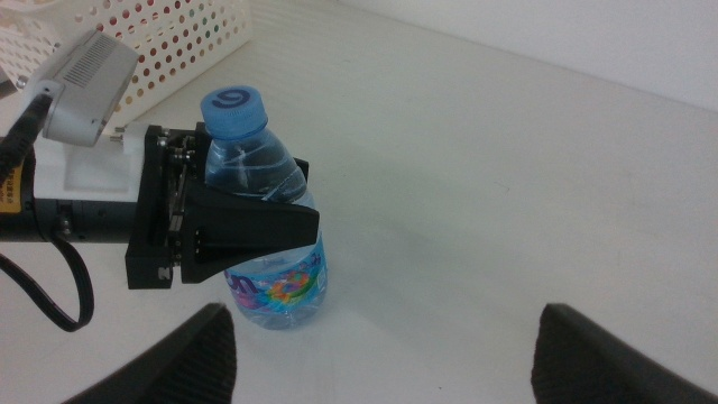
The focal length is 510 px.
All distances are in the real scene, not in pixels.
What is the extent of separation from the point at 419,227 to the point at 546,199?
112mm

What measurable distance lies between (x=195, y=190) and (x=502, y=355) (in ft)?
0.723

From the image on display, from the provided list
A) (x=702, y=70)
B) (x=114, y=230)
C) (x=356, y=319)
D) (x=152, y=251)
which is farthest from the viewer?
(x=702, y=70)

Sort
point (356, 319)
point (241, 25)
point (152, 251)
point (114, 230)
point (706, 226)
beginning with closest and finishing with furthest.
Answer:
point (152, 251), point (114, 230), point (356, 319), point (706, 226), point (241, 25)

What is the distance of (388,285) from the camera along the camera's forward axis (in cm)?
38.1

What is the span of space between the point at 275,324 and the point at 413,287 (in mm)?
104

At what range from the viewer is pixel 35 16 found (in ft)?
1.414

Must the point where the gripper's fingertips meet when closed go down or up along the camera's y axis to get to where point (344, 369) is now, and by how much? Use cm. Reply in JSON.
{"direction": "down", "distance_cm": 7.9}

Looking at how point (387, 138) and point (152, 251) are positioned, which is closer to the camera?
point (152, 251)

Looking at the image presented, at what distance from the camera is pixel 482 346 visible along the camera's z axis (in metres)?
0.340

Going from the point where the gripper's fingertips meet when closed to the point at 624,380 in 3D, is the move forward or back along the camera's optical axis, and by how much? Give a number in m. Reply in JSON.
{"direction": "back", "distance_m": 0.036}

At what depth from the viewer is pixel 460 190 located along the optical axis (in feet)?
1.465

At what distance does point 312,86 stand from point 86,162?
35.9cm

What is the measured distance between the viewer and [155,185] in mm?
254

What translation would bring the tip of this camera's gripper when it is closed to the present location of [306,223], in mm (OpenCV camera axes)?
(-35, -20, 153)

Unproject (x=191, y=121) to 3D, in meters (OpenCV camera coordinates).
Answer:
(-0.181, -0.086, 0.550)

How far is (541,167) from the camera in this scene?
0.459 meters

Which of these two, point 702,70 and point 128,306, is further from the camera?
point 702,70

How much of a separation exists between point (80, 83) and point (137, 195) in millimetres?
59

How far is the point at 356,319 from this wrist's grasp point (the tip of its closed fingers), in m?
0.250

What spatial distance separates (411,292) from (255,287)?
11.9cm

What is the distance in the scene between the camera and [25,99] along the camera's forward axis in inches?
8.78

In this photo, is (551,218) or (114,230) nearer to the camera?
(114,230)

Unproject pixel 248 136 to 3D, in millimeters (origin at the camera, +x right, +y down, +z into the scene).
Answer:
(-55, -33, 255)

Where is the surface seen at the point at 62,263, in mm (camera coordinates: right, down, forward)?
(-242, 50, 417)

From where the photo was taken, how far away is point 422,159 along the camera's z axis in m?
0.480

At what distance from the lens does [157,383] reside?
80mm
